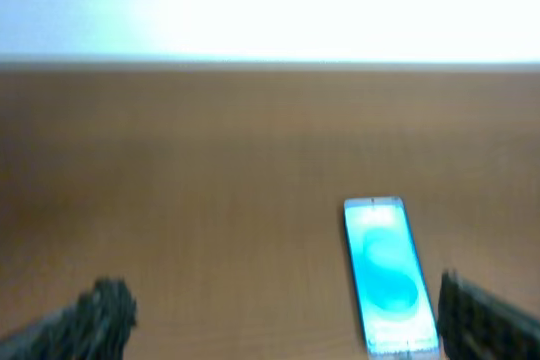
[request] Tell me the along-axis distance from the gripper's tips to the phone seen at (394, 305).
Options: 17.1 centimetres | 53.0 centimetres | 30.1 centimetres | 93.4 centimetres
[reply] 17.1 centimetres
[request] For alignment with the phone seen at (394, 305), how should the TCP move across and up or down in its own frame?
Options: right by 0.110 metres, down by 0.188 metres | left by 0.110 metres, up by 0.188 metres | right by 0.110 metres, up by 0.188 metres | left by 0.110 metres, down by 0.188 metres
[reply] right by 0.110 metres, down by 0.188 metres
